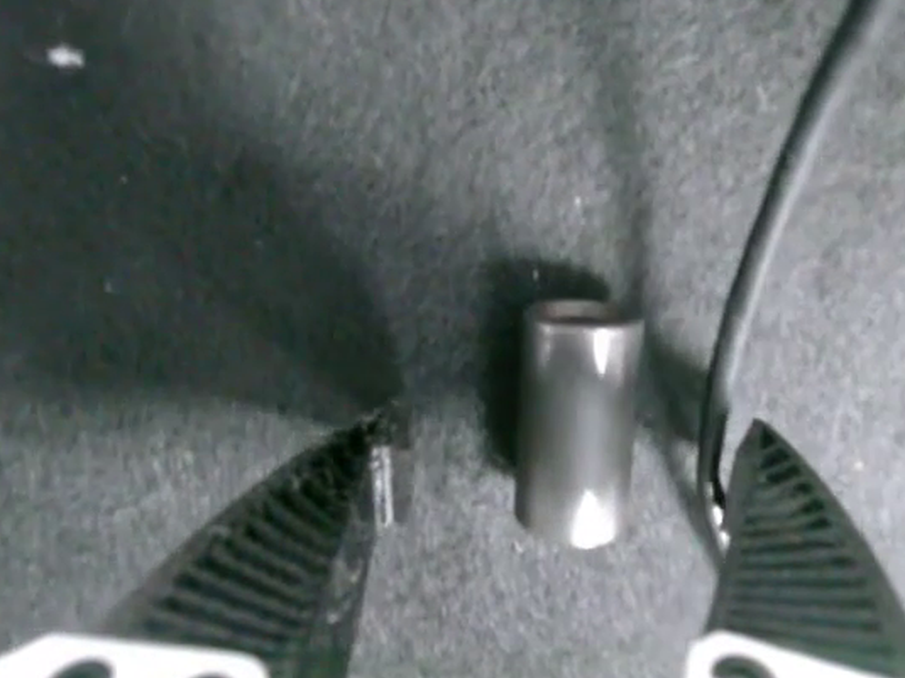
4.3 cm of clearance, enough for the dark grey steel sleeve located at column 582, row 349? yes
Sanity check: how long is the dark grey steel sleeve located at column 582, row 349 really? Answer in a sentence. Judging from the image, the dark grey steel sleeve located at column 582, row 349 is about 39 mm long.
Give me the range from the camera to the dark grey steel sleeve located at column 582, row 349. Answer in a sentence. The dark grey steel sleeve located at column 582, row 349 has a depth from the camera of 118 mm.
